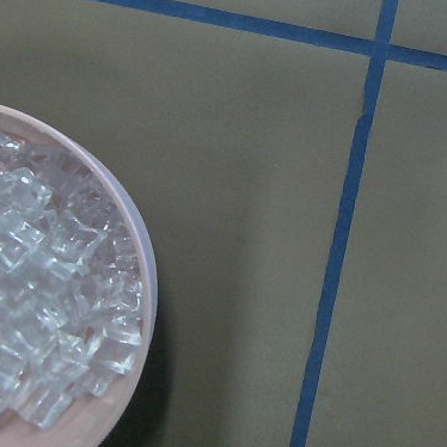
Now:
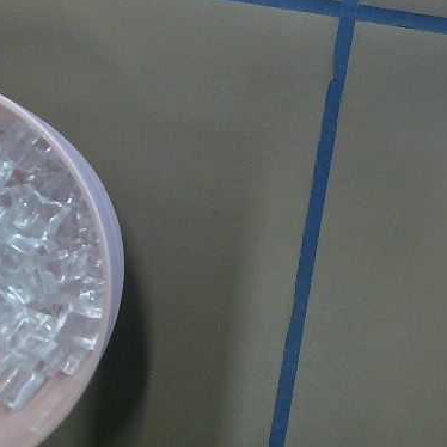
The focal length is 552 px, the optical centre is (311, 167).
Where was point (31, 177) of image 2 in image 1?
[71, 203]
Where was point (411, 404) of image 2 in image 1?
[426, 433]
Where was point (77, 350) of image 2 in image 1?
[106, 374]
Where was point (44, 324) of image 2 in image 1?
[76, 346]
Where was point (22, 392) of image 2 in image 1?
[50, 412]
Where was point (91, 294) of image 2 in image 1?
[123, 319]
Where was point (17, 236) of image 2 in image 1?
[54, 260]
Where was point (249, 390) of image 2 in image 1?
[268, 414]
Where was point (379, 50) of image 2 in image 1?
[407, 89]
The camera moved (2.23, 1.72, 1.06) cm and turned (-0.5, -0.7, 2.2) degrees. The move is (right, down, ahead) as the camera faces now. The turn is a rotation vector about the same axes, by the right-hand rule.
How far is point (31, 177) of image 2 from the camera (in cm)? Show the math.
Match in image 1: (71, 203)
Lens distortion: small
Without the rotation = (71, 203) rotated by (0.5, 0.7, -2.2) degrees = (81, 207)
Shift in x = 81 - 31 = 50 px
Pixels from centre = 81 - 311 = -230 px
Depth = (focal length × move right - pixels from centre × move ahead) / shift = (552 × 2.23 - (-230) × 1.06) / 50 = (1230.96 - (-243.8)) / 50 = 1474.76 / 50 = 29.5 cm
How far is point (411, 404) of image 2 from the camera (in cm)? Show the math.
Match in image 1: (426, 433)
Lens distortion: small
Without the rotation = (426, 433) rotated by (0.5, 0.7, -2.2) degrees = (443, 423)
Shift in x = 443 - 411 = 32 px
Pixels from centre = 443 - 311 = 132 px
Depth = (focal length × move right - pixels from centre × move ahead) / shift = (552 × 2.23 - 132 × 1.06) / 32 = (1230.96 - 139.92) / 32 = 1091.04 / 32 = 34.1 cm
